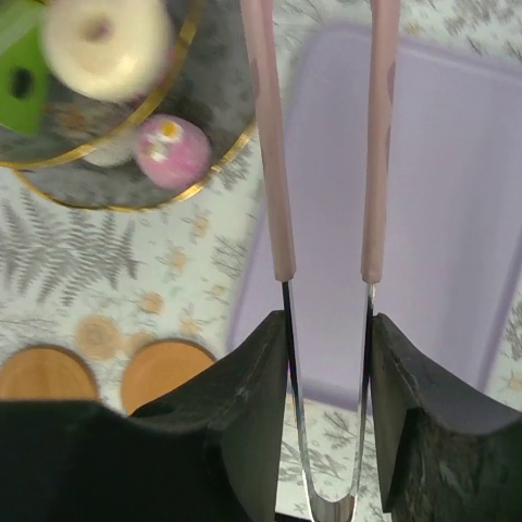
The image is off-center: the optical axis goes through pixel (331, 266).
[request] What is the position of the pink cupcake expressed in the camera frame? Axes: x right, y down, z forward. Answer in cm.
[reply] [-11.6, -8.7, 34.9]
